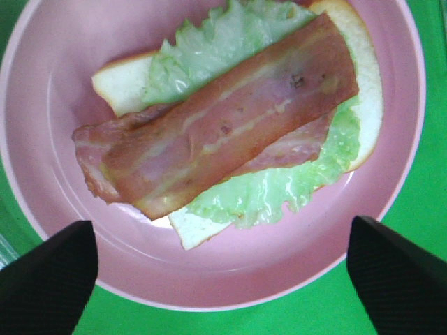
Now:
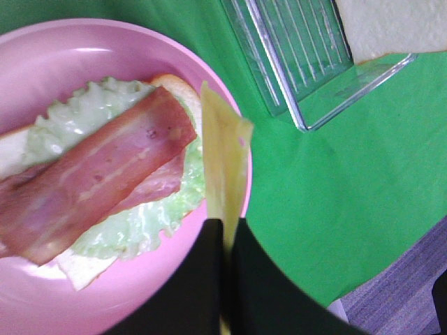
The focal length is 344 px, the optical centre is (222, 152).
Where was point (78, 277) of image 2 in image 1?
[189, 236]
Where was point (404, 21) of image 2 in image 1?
out of view
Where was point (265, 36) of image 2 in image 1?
out of view
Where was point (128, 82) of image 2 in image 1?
[280, 4]
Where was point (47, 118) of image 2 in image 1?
[174, 44]
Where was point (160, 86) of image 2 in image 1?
[324, 13]
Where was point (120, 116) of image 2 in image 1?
[262, 53]
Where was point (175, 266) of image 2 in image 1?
[292, 243]
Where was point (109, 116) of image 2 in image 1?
[248, 51]
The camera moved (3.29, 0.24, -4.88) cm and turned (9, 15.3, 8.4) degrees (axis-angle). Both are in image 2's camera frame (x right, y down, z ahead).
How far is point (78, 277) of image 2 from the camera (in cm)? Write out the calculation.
Same point in image 1: (189, 236)
Lens distortion: small
Corrected for the turn = (189, 236) rotated by (-9, -15.3, -8.4) degrees = (106, 315)
Shift in y = 315 - 277 = 38 px
Pixels from centre = 315 - 152 = 163 px
Depth = (focal length * move down - pixels from centre * move ahead) / shift = (344 * 0.24 - 163 * (-4.88)) / 38 = (82.56 - (-795.44)) / 38 = 878 / 38 = 23.1 cm
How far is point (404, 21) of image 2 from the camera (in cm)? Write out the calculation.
Same point in image 1: out of view, so can't triangulate
Depth ~ 26.1 cm
